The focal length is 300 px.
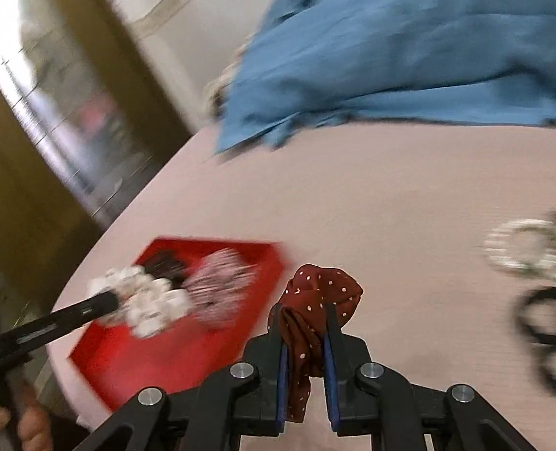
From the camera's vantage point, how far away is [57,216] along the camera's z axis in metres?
0.87

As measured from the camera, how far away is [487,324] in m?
0.17

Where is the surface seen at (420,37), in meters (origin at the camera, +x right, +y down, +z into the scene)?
(0.218, -0.303, 0.363)

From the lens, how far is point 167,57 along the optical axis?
111.6 cm

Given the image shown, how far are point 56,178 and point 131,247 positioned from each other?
0.64 meters

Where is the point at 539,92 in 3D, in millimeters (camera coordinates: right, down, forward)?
(399, -215, 293)

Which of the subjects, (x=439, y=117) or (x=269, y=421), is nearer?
(x=269, y=421)

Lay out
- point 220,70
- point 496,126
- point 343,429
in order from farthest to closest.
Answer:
point 220,70, point 496,126, point 343,429

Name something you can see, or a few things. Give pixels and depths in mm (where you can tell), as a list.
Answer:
- wooden mirrored door [14,84]
- tray [131,355]: 309 mm
- pearl bracelet [519,249]
- dark red dotted scrunchie [323,292]: 116 mm

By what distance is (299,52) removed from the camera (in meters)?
0.54

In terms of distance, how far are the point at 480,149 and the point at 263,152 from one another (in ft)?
1.29

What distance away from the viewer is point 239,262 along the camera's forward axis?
0.32 meters

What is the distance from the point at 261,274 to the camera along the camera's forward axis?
0.914 ft

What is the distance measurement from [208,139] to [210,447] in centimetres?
82.0

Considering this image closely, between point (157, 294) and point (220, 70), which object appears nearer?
point (157, 294)

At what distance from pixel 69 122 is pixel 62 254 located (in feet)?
1.60

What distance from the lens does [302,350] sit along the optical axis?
0.10 metres

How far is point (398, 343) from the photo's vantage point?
7.91 inches
